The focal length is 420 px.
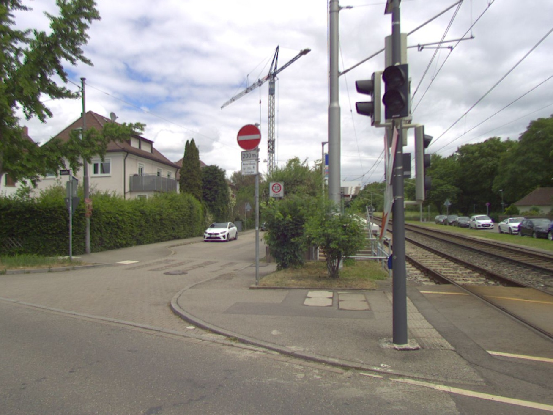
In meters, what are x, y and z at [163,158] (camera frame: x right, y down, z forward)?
(-12.29, -5.23, 44.73)

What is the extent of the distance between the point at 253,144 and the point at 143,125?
959cm

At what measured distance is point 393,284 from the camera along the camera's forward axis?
368 inches

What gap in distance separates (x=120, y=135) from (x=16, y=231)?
6.10 m

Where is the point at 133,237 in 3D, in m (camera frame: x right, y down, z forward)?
(-8.50, 1.73, 24.26)

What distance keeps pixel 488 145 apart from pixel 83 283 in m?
84.3

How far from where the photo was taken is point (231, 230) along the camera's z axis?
1250 inches

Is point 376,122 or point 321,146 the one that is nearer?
point 376,122

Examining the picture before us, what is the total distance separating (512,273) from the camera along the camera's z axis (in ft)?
40.3

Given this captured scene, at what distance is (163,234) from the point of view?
2818cm

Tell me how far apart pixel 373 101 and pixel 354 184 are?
29.8 metres

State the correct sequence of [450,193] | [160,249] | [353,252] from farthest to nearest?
[450,193] > [160,249] > [353,252]

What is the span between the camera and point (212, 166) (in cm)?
4220

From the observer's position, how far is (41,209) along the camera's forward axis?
17.3m

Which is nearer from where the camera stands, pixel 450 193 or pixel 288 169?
pixel 288 169

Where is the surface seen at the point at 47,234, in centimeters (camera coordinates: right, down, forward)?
(-1018, 118, 1763)

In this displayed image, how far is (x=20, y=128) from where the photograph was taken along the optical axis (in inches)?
521

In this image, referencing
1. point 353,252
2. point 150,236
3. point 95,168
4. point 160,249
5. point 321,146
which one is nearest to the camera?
point 353,252

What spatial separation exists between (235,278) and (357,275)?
3.21 meters

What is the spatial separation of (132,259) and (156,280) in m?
6.66

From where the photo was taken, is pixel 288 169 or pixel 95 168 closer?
pixel 288 169

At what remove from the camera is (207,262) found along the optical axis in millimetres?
17665

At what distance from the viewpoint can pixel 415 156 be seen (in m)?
5.08
